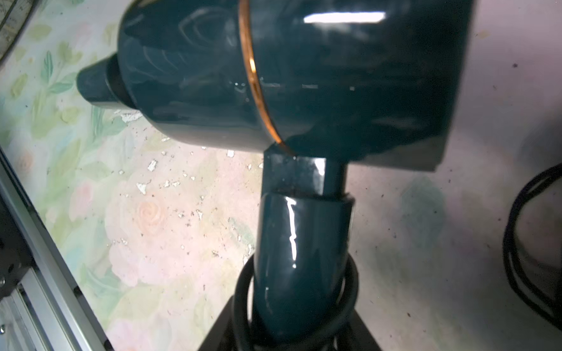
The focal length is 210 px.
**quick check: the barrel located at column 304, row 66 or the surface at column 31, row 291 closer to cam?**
barrel located at column 304, row 66

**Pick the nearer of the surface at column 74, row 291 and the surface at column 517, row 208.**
surface at column 517, row 208

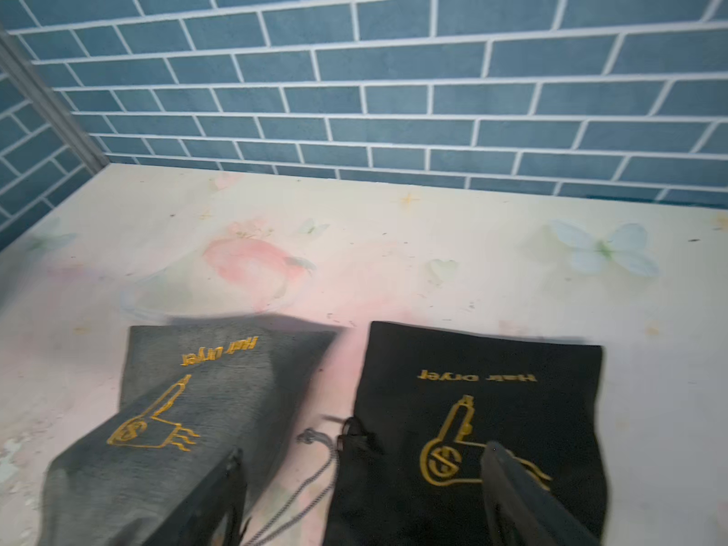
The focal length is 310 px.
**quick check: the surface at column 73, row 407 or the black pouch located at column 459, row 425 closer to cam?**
black pouch located at column 459, row 425

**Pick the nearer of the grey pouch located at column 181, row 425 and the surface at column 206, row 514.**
surface at column 206, row 514

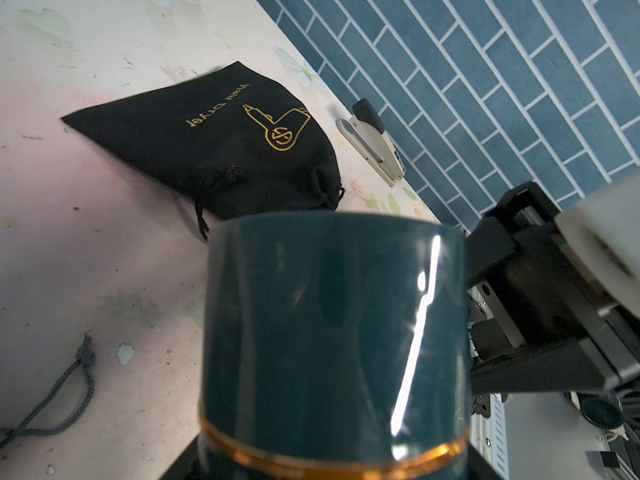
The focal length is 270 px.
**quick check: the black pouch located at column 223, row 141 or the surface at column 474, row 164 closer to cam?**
black pouch located at column 223, row 141

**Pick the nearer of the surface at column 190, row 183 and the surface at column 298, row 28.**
surface at column 190, row 183

